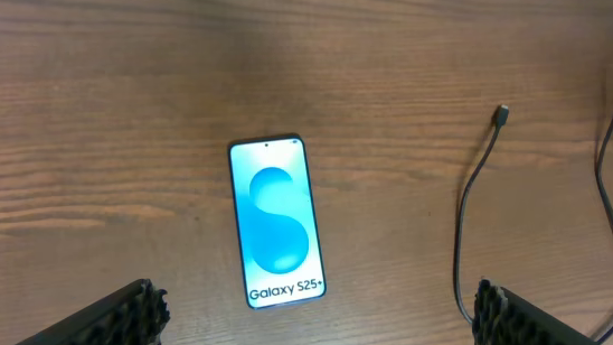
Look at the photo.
Question: Can you tell how far the surface at column 272, row 114 is from the camera?
Answer: around 379mm

Question: What's the depth of the surface at column 543, row 337 in this frame?
Answer: around 73mm

Question: Guess how far the surface at column 133, row 242 is from the lens.
Answer: around 336mm

Question: What is the depth value of the surface at column 328, row 82?
Answer: around 396mm

Question: Work out how far the surface at column 32, row 2 is from the camera's viewpoint.
Answer: around 367mm

